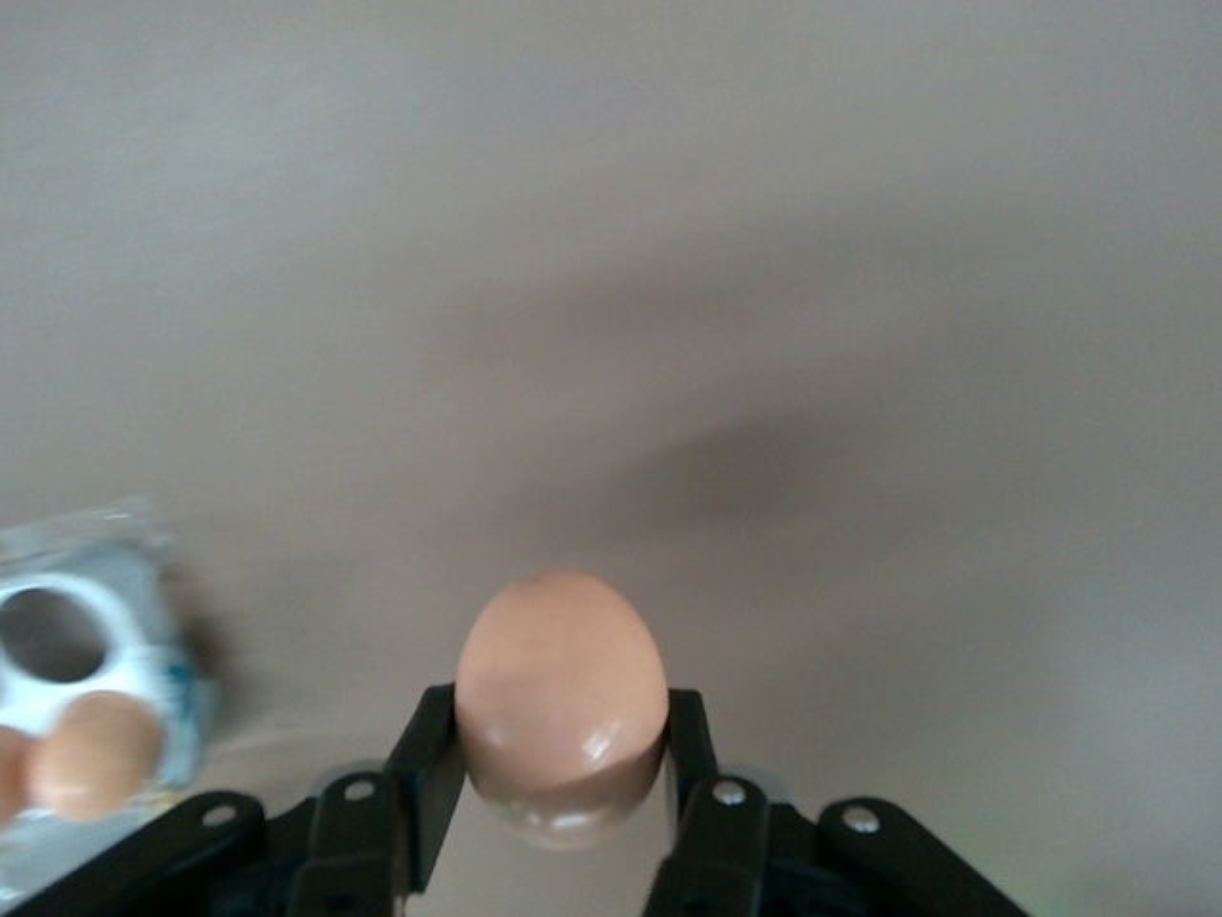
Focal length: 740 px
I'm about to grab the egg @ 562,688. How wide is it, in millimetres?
42 mm, roughly.
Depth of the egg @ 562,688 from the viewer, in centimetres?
Somewhere near 14.1 cm.
